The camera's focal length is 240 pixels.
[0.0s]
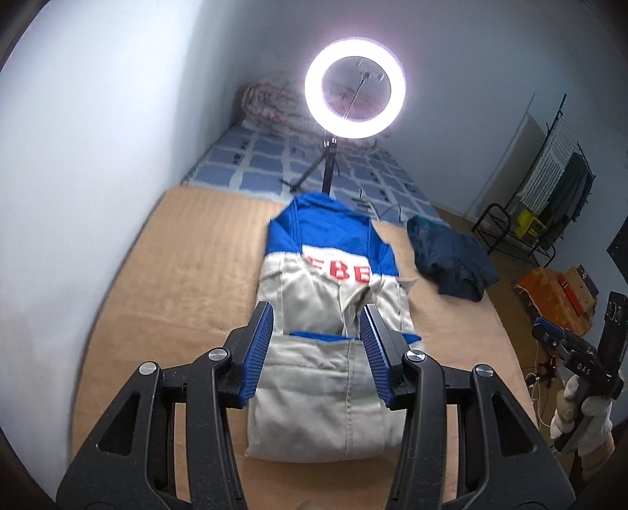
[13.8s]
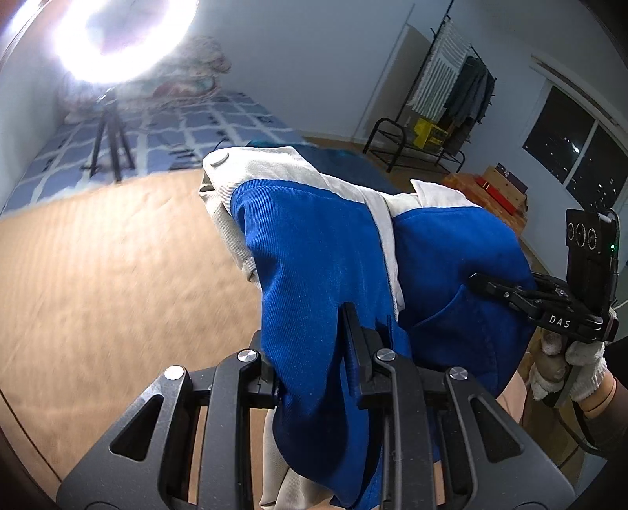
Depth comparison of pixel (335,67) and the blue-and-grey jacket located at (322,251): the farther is pixel (335,67).
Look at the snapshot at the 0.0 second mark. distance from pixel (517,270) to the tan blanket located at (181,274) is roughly 259 cm
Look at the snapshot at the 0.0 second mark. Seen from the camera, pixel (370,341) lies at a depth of 10 cm.
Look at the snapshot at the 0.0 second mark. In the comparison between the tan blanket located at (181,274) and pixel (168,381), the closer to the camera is pixel (168,381).
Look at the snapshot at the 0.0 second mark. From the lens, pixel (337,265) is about 50 cm away.
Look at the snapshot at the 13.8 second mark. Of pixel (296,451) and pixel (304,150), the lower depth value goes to pixel (296,451).
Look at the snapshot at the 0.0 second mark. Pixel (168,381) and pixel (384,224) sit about 71 cm from each other.
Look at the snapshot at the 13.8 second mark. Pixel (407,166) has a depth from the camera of 207 cm.
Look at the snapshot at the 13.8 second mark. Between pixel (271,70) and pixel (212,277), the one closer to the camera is pixel (212,277).
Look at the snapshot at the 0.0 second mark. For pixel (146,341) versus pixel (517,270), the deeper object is pixel (517,270).
